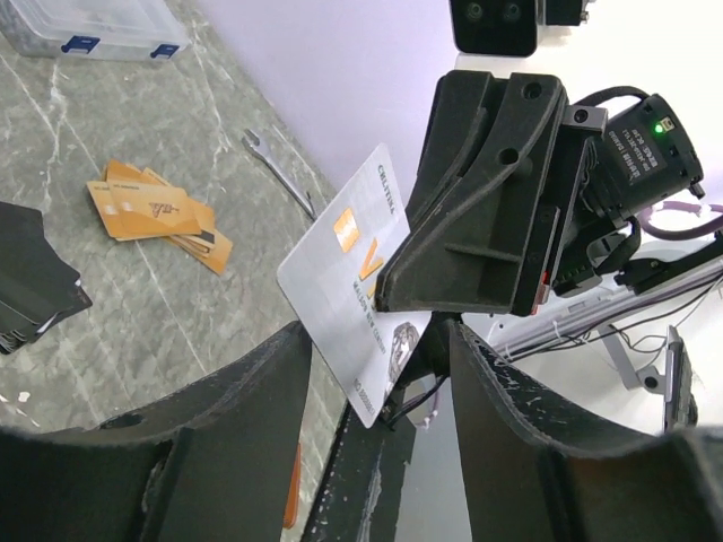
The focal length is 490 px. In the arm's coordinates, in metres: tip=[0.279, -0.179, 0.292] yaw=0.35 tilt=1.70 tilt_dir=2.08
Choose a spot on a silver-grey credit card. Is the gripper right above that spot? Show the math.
Silver-grey credit card: at (365, 339)
Where the gripper would land: (365, 338)
Offset right in the picture ≈ 0.001 m
Offset up in the picture ≈ 0.002 m
Picture right, in the arm's axes = (cos(yaw), sin(yaw)) = (cos(0.35), sin(0.35)) = (0.939, 0.343)
Picture up, in the arm's axes = (-sin(yaw), cos(yaw)) = (-0.343, 0.939)
Move = offset right * picture right + offset up * picture up = 0.001 * (0.939, 0.343) + 0.002 * (-0.343, 0.939) = (0.000, 0.002) m
Goal = tip + move = (0.279, -0.179) + (0.000, 0.002) = (0.279, -0.177) m
Length of the move = sqrt(0.000^2 + 0.002^2) = 0.002 m
Lined up (within 0.02 m)? 0.002 < 0.02, so yes
